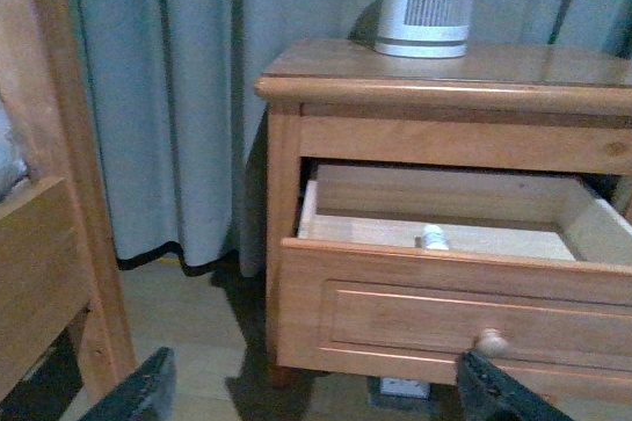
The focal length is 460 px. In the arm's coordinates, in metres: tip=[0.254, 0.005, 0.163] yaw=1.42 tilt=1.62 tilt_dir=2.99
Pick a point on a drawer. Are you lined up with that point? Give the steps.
Drawer: pixel (458, 321)
Where the gripper would land if lowered vertically: below the image
Gap right in the image ~ 0.158 m
Gap up in the image ~ 0.254 m
Image right, in the arm's axes = (cos(yaw), sin(yaw)) = (cos(1.42), sin(1.42)) = (0.150, 0.989)
Image up, in the arm's axes = (-sin(yaw), cos(yaw)) = (-0.989, 0.150)
Move = gap right * image right + gap up * image up = 0.158 * (0.150, 0.989) + 0.254 * (-0.989, 0.150) = (-0.228, 0.194) m
Target = tip + move = (0.254, 0.005) + (-0.228, 0.194) = (0.026, 0.199) m
Distance to move = sqrt((-0.228)**2 + 0.194**2) = 0.299 m
Lined up (within 0.02 m)? 0.299 >= 0.02, so no
